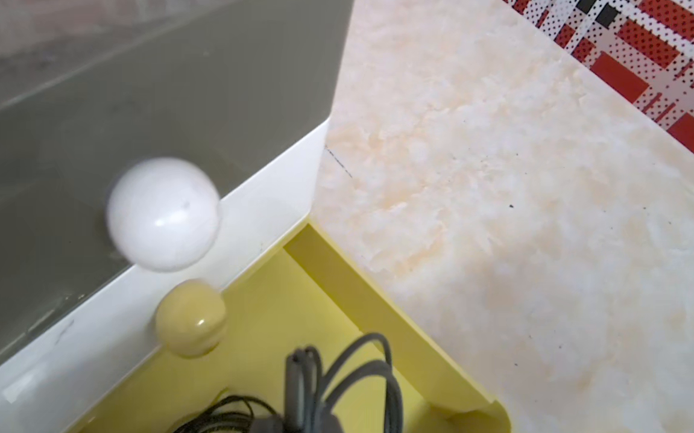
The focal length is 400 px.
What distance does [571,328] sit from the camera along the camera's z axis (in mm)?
327

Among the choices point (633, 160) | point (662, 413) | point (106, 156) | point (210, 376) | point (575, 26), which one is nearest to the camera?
point (106, 156)

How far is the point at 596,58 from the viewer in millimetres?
579

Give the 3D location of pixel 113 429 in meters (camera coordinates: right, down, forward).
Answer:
(-0.133, 0.113, 0.216)

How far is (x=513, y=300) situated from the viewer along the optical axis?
0.329 metres

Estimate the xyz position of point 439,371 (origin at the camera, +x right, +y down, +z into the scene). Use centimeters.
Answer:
(5.0, 8.2, 24.3)

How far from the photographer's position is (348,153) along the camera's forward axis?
372mm

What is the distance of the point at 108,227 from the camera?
3.69 inches

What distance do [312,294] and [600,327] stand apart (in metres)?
0.217

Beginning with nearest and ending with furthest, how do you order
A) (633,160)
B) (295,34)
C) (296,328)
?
1. (295,34)
2. (296,328)
3. (633,160)

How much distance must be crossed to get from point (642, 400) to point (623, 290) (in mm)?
80

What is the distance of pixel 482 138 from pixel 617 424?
238 mm

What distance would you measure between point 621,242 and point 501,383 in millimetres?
178

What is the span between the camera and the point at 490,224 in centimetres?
36.2

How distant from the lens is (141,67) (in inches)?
3.19

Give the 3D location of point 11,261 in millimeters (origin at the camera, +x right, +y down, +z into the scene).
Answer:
(-77, 10, 84)

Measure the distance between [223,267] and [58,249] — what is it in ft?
0.299

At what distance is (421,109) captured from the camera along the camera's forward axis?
1.393 feet

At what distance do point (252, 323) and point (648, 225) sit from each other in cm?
35.8

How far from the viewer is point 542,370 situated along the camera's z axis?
304 mm

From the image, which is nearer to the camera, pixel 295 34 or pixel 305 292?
pixel 295 34

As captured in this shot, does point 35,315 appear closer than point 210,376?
Yes
